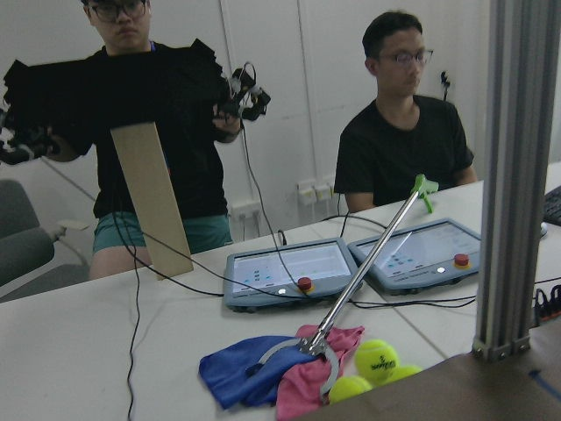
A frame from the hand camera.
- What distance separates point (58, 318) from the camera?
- 91.7 cm.
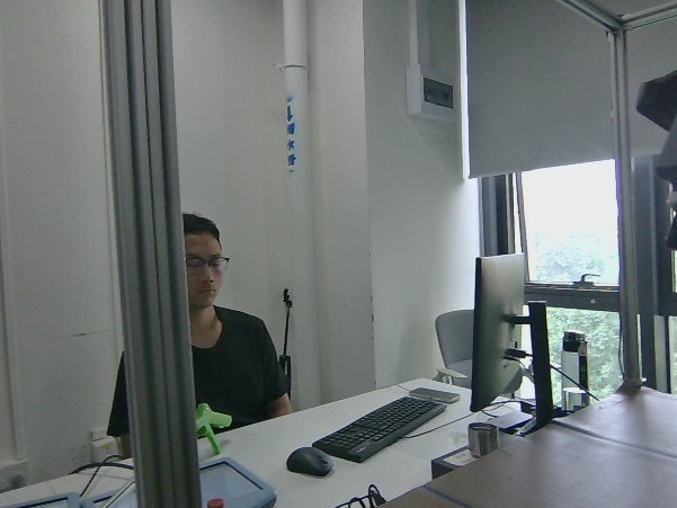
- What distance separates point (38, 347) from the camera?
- 231.9 cm.
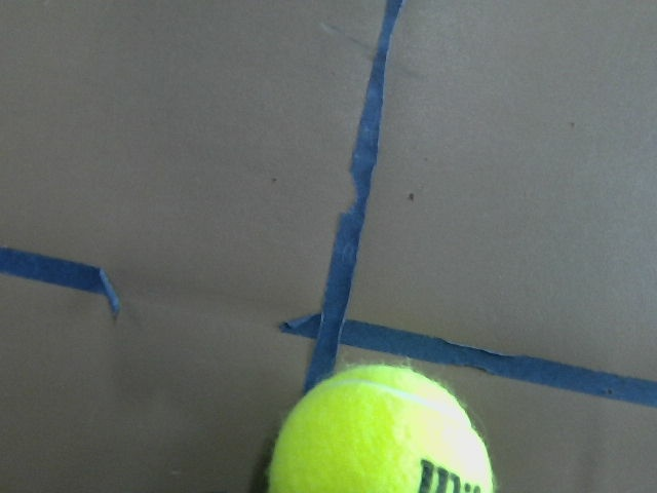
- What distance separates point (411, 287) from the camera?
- 18.9 cm.
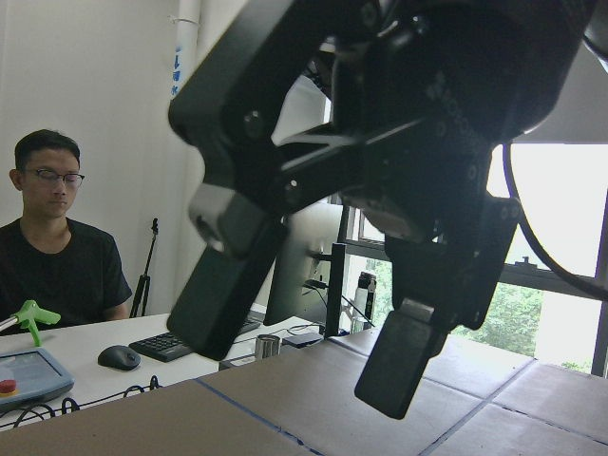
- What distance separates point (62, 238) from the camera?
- 146.6 cm.
